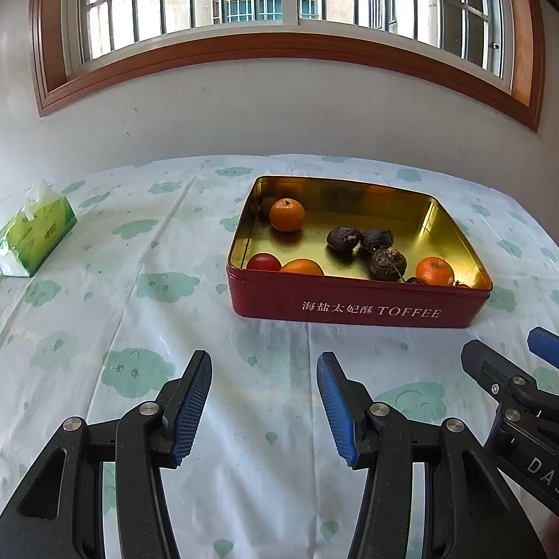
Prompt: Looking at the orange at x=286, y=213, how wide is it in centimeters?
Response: 4.1 centimetres

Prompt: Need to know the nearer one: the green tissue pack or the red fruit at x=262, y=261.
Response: the red fruit

